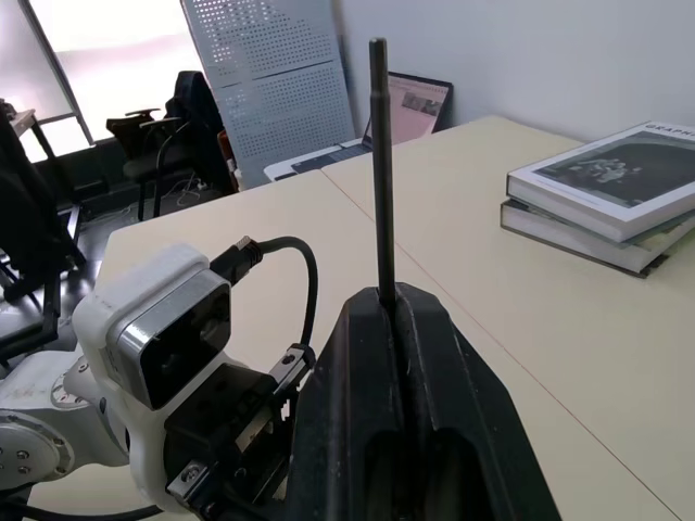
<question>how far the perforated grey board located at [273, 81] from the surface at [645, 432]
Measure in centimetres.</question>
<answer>139.1</answer>
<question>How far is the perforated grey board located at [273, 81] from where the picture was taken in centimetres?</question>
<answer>140.1</answer>
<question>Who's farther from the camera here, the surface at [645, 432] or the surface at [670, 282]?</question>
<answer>surface at [670, 282]</answer>
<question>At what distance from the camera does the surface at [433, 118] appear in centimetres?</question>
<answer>97.6</answer>
